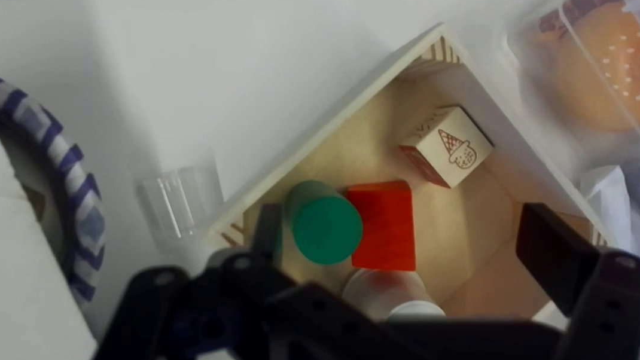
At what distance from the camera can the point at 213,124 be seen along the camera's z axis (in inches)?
9.29

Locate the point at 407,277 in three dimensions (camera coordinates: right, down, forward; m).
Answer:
(0.046, 0.051, 0.231)

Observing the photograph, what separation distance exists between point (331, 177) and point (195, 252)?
0.279ft

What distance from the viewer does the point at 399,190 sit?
21.3cm

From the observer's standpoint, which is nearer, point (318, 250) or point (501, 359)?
point (501, 359)

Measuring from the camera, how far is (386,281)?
22.9 centimetres

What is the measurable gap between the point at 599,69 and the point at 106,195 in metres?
0.25

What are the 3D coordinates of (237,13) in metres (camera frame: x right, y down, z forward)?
(-0.044, -0.090, 0.233)

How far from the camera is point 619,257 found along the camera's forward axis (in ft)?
0.39

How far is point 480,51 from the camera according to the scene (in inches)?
10.05

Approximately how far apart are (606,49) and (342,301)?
0.22 metres

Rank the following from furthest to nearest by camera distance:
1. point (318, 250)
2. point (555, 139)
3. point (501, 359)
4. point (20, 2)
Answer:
point (555, 139) → point (20, 2) → point (318, 250) → point (501, 359)

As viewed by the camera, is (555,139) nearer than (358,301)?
No

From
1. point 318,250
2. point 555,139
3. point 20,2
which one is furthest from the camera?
point 555,139

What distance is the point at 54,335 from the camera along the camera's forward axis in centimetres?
17.5

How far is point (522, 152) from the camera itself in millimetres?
207

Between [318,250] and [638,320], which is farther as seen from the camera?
[318,250]

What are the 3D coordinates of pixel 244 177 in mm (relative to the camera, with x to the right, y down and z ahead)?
(-41, -1, 241)

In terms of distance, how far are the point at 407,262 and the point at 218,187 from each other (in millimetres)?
107

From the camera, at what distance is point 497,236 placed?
26.3cm

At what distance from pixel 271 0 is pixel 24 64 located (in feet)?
0.43

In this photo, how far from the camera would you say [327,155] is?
0.24 metres

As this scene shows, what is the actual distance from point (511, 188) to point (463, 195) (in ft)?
0.08
